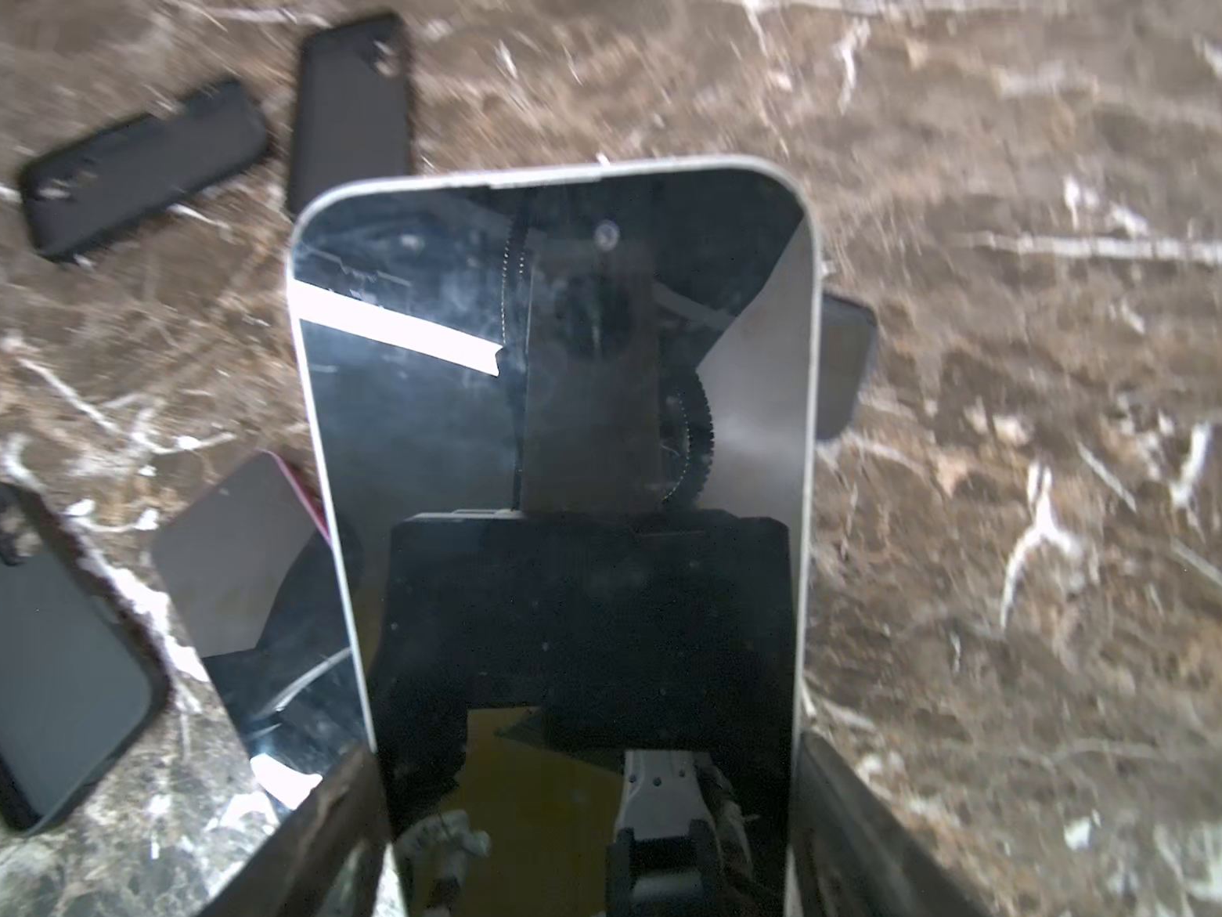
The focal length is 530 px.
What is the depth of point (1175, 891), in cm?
18.2
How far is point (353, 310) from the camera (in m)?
0.074
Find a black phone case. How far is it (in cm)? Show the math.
Location: (113, 178)
Endpoints: (27, 219), (259, 112)
Size in pixels = sqrt((259 - 27)**2 + (219 - 112)**2) = 255 px
Actual size ~ 15.4 cm
Depth = focal length * actual size / size in pixels = 530 * 15.4 / 255 = 32.0 cm
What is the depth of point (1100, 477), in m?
0.227
